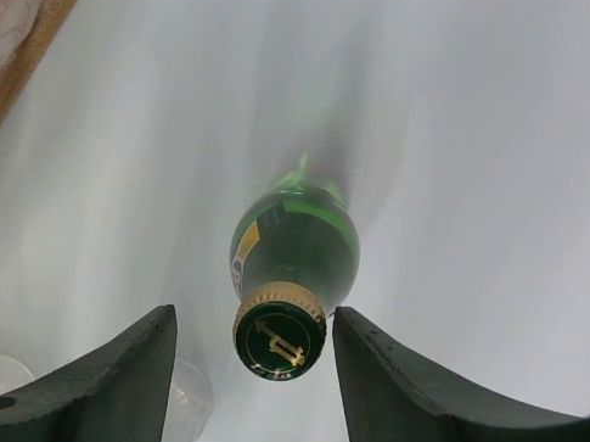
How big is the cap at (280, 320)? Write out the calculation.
True span ~ 2.9 cm
Edges: (280, 281), (280, 380)
Apparent span = 380 - 281 = 99 px
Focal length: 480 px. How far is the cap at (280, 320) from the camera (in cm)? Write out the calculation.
Distance = focal length * true span / apparent span = 480 * 2.9 / 99 = 14.1 cm
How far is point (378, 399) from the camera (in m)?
0.096
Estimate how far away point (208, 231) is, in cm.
32.4
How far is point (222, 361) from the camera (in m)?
0.344
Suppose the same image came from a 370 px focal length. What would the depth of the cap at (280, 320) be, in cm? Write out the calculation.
Distance = focal length * true span / apparent span = 370 * 2.9 / 99 = 10.8 cm
